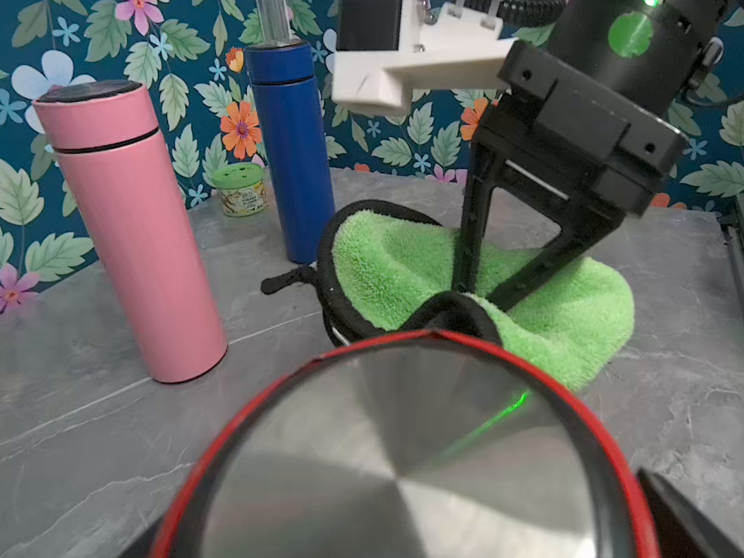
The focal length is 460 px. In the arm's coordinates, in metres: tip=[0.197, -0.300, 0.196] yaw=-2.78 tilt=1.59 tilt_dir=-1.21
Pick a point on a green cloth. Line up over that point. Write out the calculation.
Green cloth: pixel (567, 327)
Going straight down, the gripper lands at: (439, 495)
Error right in the image ≈ 0.050 m
Error up in the image ≈ 0.087 m
Image right, in the arm's axes = (cos(yaw), sin(yaw)) = (cos(-2.78), sin(-2.78)) = (-0.935, -0.354)
Image up, in the arm's axes = (-sin(yaw), cos(yaw)) = (0.354, -0.935)
Move = error right × image right + error up × image up = 0.050 × (-0.935, -0.354) + 0.087 × (0.354, -0.935) = (-0.016, -0.099) m
Target = tip + move = (0.197, -0.300) + (-0.016, -0.099) = (0.181, -0.399) m
Distance to move = √((-0.016)² + (-0.099)²) = 0.100 m
Lined up already (within 0.02 m)? 0.100 ≥ 0.02, so no
